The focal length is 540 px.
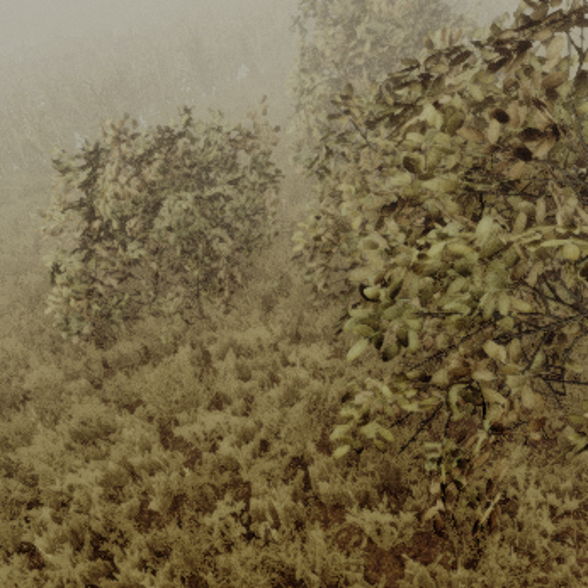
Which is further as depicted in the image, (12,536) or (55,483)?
(55,483)

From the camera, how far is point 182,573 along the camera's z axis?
4414 millimetres

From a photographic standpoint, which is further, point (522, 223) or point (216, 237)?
point (216, 237)

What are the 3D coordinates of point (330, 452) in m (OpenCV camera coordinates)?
(0.37, 1.63, 5.37)

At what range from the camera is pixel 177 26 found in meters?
25.1

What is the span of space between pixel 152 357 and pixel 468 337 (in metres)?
4.86

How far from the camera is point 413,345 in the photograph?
346 centimetres

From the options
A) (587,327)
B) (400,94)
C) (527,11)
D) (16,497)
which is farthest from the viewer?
(527,11)

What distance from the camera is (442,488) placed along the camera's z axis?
349cm

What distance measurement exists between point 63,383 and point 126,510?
2.45 m

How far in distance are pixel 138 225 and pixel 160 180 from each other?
0.61 meters

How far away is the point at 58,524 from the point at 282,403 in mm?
2628

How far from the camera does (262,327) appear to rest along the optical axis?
21.0 feet

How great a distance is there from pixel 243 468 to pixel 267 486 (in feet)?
1.03

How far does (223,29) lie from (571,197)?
20417 mm

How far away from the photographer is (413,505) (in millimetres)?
4490

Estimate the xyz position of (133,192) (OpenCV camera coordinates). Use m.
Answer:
(-1.88, -1.13, 6.54)

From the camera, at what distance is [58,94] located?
17.0 meters

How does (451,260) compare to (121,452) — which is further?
(121,452)

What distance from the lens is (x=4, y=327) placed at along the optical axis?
7.59 metres

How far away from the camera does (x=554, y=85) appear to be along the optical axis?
3449 millimetres

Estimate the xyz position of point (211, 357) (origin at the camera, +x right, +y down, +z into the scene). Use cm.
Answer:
(-101, 81, 657)

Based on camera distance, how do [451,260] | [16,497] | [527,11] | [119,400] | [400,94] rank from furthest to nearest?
[527,11] → [119,400] → [16,497] → [400,94] → [451,260]
